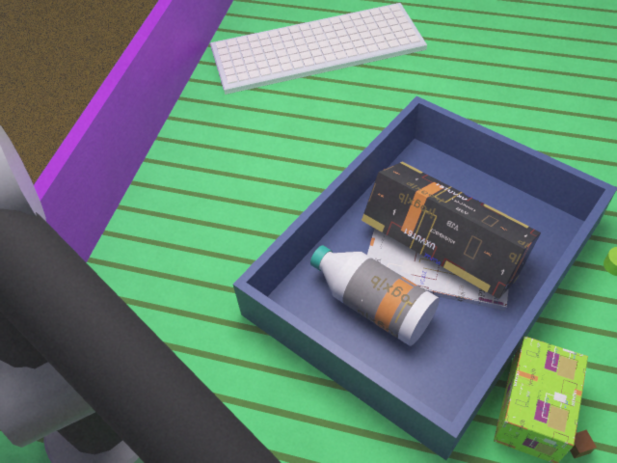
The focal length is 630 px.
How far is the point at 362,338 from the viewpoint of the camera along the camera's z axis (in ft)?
2.539

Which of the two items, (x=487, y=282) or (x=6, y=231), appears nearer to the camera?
(x=6, y=231)

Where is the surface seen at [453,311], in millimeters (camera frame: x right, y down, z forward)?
(182, 100, 790)

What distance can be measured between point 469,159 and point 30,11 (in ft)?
7.634

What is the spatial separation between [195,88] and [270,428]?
1.978 ft

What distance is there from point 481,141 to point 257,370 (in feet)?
1.444

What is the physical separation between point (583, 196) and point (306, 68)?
489 millimetres

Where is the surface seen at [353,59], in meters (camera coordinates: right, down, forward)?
(0.076, -0.292, 1.071)

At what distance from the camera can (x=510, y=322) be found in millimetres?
777

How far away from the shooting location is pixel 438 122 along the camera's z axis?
91.3 centimetres

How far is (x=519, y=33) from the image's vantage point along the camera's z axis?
111.3cm

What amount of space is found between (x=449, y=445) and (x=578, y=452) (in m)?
0.142

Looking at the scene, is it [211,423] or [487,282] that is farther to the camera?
[487,282]

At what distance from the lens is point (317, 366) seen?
74.7 cm

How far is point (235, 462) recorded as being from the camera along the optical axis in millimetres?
468

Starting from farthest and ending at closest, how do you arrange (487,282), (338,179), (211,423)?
(338,179) > (487,282) > (211,423)

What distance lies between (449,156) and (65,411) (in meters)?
0.635

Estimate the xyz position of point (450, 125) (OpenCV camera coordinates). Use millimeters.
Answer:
(203, -151, 902)

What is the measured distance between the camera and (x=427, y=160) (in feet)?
3.089

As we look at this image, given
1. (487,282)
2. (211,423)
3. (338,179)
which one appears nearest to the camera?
(211,423)

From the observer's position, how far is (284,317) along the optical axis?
71.4 centimetres

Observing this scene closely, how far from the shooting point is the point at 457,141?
914 mm

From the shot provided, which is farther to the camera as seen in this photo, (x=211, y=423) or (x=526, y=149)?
(x=526, y=149)
